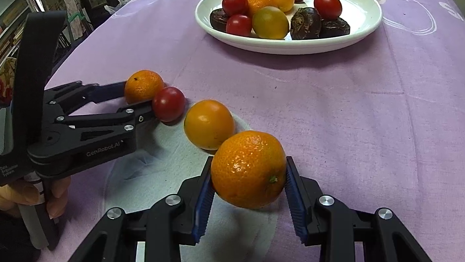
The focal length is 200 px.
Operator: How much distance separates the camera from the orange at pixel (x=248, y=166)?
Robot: around 0.092 m
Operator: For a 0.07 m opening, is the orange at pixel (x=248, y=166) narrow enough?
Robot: yes
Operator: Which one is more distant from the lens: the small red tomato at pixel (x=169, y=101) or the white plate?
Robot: the white plate
